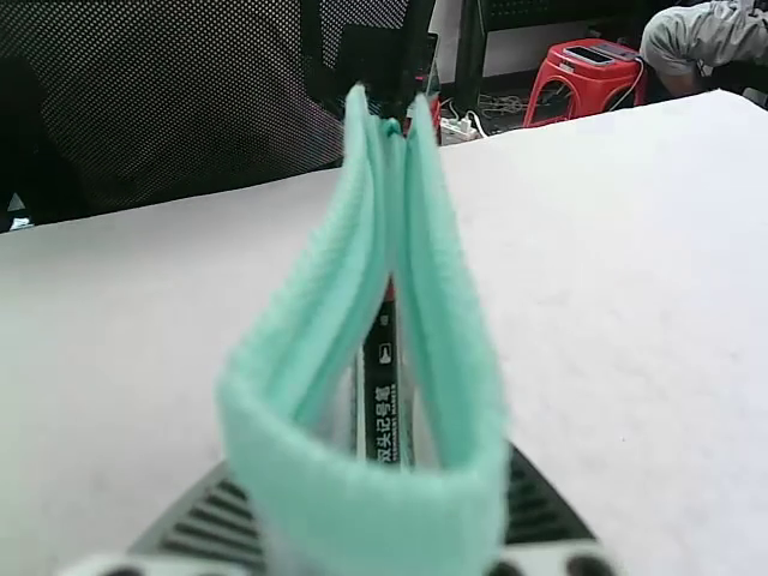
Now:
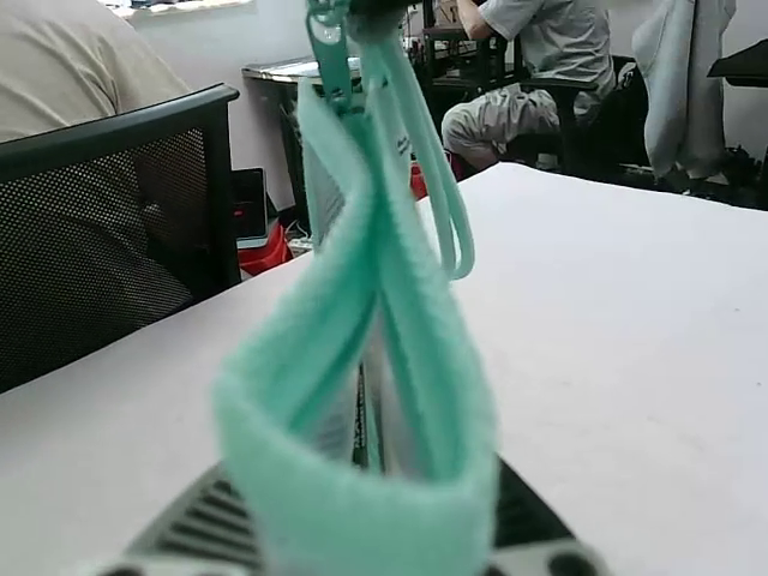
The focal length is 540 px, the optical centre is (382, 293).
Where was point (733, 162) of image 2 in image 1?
out of view
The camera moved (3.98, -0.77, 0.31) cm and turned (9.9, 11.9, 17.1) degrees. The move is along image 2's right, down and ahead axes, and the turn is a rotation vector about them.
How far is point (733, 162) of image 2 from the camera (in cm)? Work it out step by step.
Match in image 1: out of view, so can't triangulate
Estimated depth ~ 153.3 cm
